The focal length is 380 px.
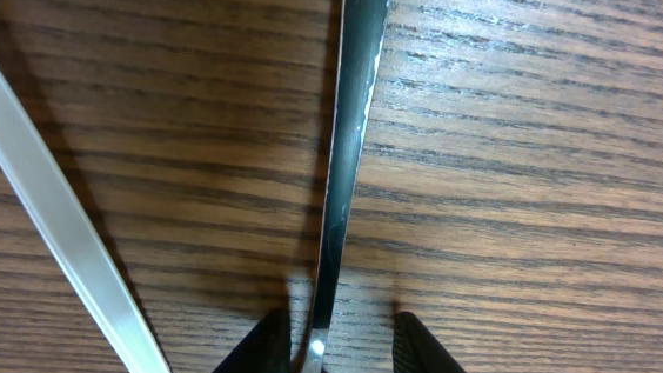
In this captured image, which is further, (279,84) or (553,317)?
(553,317)

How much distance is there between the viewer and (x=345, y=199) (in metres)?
0.09

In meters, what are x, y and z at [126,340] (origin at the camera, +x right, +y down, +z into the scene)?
(-0.052, 0.039, 0.097)

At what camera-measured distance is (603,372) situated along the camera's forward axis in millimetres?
108

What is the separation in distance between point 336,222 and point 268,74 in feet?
0.12

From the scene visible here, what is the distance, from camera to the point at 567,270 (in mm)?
95

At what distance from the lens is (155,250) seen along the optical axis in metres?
0.09

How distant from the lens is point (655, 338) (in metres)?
0.10

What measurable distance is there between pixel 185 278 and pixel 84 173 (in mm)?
32

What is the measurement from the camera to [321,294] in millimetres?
94

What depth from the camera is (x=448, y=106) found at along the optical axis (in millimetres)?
80

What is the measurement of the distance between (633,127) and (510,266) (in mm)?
42

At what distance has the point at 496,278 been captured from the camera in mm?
95

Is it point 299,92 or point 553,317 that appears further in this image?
point 553,317

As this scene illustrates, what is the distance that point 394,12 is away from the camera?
0.07m

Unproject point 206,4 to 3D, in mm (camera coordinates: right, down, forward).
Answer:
(-23, -34, 72)

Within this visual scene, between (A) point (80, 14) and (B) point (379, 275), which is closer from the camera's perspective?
(A) point (80, 14)

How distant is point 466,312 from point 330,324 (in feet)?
0.12

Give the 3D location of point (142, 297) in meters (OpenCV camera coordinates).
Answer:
(-0.046, 0.027, 0.093)

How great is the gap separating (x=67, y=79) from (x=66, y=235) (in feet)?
0.11
